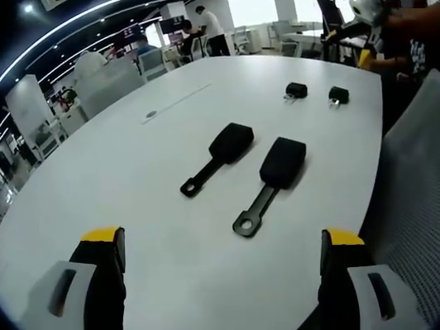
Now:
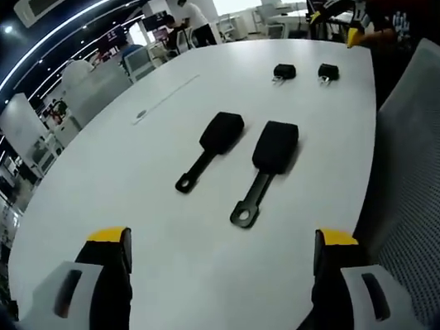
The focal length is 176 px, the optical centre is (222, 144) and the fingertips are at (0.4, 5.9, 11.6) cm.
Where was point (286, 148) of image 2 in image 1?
[293, 165]
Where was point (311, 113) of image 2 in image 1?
[319, 133]
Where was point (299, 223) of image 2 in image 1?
[301, 237]
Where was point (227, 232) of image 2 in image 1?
[229, 240]
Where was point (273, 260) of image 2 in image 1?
[272, 271]
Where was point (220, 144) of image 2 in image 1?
[229, 154]
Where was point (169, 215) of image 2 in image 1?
[171, 217]
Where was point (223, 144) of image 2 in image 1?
[232, 154]
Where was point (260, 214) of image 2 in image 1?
[263, 225]
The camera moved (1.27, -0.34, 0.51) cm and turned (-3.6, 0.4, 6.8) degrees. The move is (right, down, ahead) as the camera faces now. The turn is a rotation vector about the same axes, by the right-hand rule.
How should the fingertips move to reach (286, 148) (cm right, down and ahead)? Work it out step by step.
In image 1: (293, 165)
Lens distortion: small
Corrected for the turn = (293, 165) rotated by (3.6, -0.4, -6.8) degrees = (293, 145)
Parallax in x = 293 − 286 = 7 px, too small to triangulate
Estimated depth ≈ 21.4 cm
Right of the camera ≈ 8.2 cm
Down from the camera ≈ 0.5 cm
Offset = (right, down, depth) − fingertips = (8.2, 0.5, 21.4) − (0.4, 5.9, 11.6) = (7.8, -5.4, 9.8) cm
Would the fingertips close on that exact spot? no
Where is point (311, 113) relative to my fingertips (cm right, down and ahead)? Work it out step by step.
In image 1: (319, 133)
Lens distortion: too large to triangulate
Estimated depth ≈ 27.7 cm
Right of the camera ≈ 15.5 cm
Down from the camera ≈ -5.5 cm
Offset = (right, down, depth) − fingertips = (15.5, -5.5, 27.7) − (0.4, 5.9, 11.6) = (15.1, -11.4, 16.1) cm
Would the fingertips close on that exact spot? no
